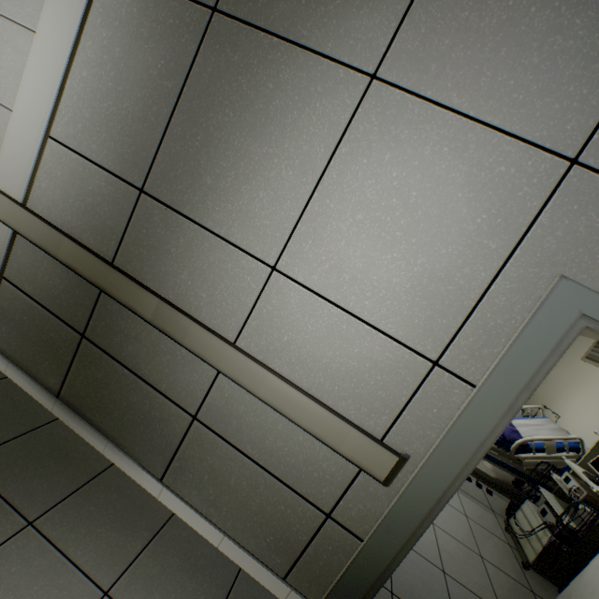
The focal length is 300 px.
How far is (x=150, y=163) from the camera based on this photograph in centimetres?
170

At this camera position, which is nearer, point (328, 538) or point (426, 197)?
point (426, 197)

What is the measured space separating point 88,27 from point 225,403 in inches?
91.0

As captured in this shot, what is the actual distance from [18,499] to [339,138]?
240 cm

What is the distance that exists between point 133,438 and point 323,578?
1.37 metres

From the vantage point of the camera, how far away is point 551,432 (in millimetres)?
3725

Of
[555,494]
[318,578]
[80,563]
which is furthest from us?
[555,494]

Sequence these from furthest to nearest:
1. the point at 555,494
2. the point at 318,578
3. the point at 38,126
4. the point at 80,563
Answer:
the point at 555,494, the point at 38,126, the point at 318,578, the point at 80,563

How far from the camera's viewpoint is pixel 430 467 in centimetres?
142

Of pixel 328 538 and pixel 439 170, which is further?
pixel 328 538

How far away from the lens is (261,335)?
1616 mm

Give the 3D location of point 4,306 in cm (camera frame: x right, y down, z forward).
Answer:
(-205, 5, 208)

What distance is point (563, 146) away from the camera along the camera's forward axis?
1.22m

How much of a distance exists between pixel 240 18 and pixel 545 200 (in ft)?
5.53

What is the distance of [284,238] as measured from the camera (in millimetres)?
1542

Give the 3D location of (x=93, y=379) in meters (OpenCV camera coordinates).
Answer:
(-1.33, 0.52, 1.93)

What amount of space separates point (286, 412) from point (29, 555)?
130 cm

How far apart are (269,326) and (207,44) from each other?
4.95ft

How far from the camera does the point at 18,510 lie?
147cm

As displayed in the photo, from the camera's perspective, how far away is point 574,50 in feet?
3.90

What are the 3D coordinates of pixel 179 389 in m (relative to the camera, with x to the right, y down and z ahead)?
(-0.71, 0.54, 1.77)

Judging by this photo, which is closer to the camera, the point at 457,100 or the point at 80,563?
the point at 457,100

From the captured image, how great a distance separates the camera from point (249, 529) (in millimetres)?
1729
